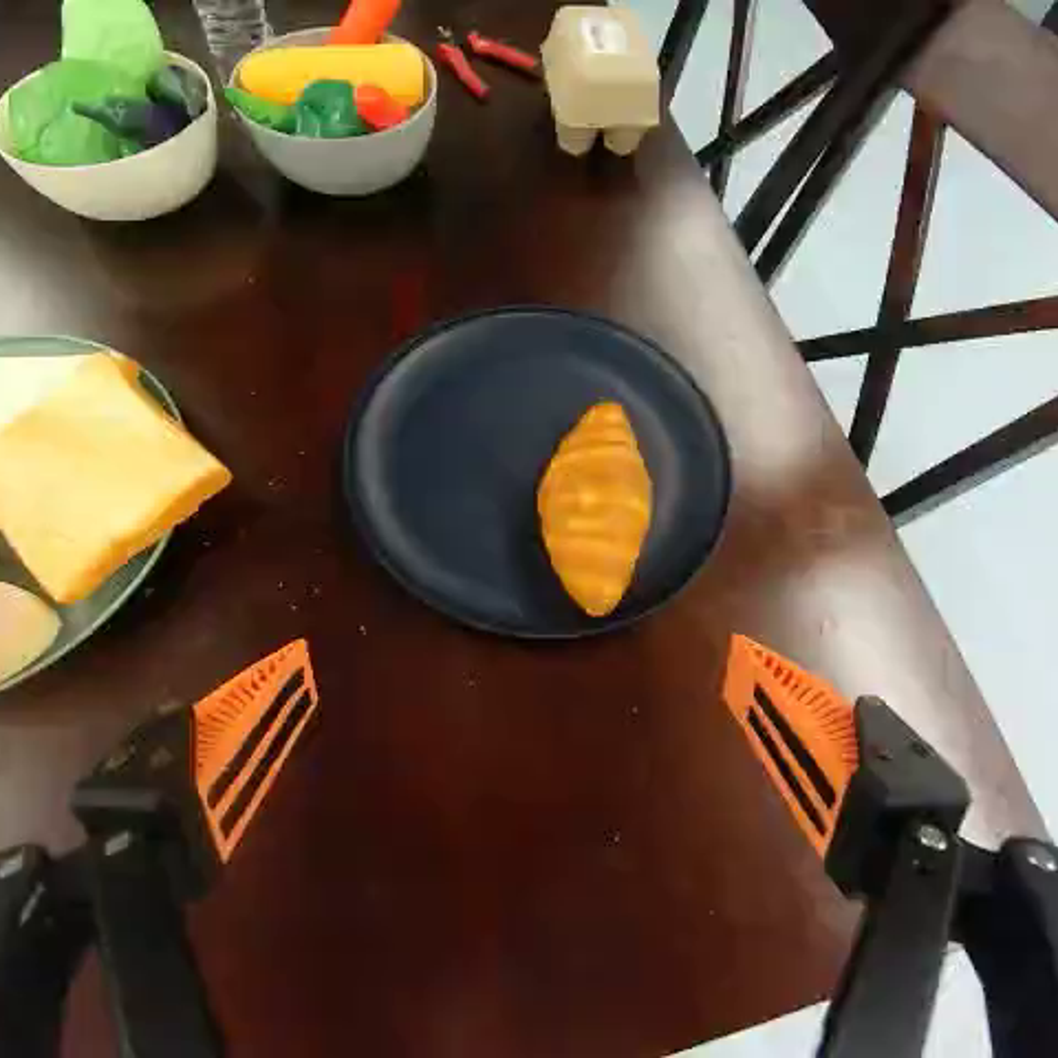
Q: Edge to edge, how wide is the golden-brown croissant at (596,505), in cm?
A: About 6.8 centimeters.
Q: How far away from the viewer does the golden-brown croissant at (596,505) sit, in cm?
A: About 30.4 centimeters.
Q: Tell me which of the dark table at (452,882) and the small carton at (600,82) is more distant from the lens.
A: The small carton.
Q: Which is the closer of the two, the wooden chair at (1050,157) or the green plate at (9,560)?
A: The green plate.
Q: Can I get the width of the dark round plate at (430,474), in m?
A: About 0.256 meters.
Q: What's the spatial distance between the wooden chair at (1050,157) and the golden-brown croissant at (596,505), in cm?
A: About 48.9 centimeters.
